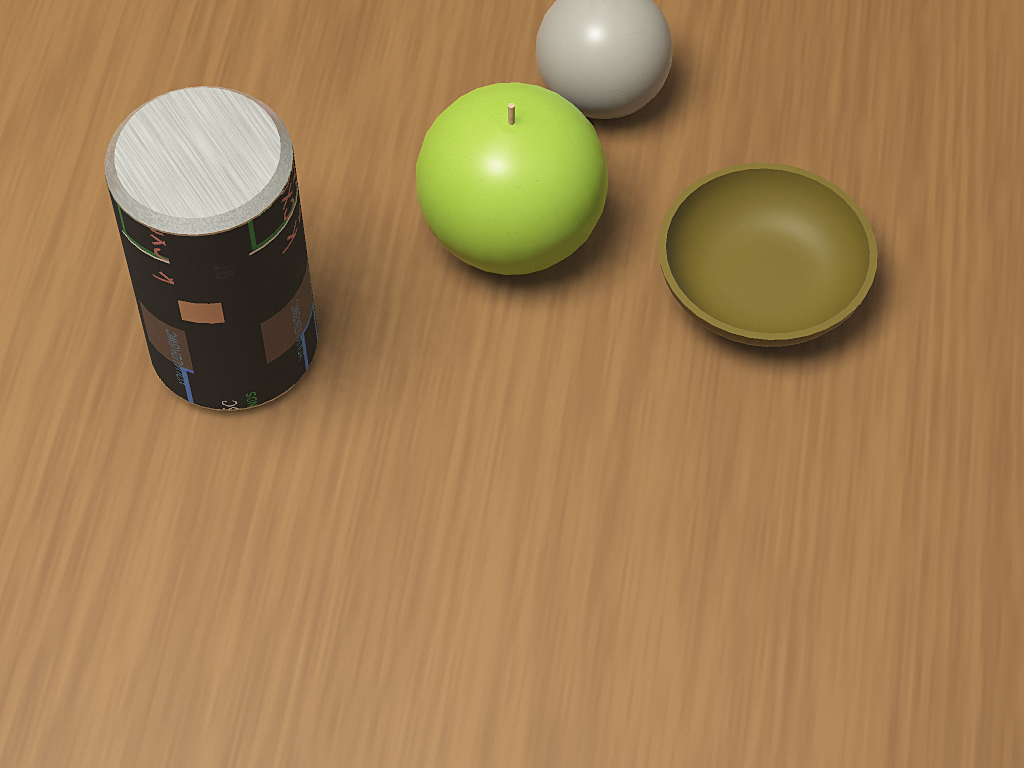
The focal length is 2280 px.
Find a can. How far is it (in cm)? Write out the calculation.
Location: (215, 245)
Opposite edges: (128, 269), (303, 226)
Size in pixels = √((303 - 128)² + (269 - 226)²) = 180 px
Real size ≈ 6.5 cm
Distance = focal length × real size / size in pixels = 2280 × 6.5 / 180 = 82.3 cm
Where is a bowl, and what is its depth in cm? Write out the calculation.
Location: (767, 254)
Opposite edges: (659, 255), (876, 255)
Size in pixels = 876 - 659 = 217 px
Real size ≈ 8.5 cm
Distance = focal length × real size / size in pixels = 2280 × 8.5 / 217 = 89.3 cm
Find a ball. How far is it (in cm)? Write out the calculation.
Location: (604, 54)
Opposite edges: (536, 59), (671, 59)
Size in pixels = 671 - 536 = 135 px
Real size ≈ 5.5 cm
Distance = focal length × real size / size in pixels = 2280 × 5.5 / 135 = 92.9 cm
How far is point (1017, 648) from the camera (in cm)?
82.7
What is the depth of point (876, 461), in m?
0.869
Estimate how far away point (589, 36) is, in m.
0.916
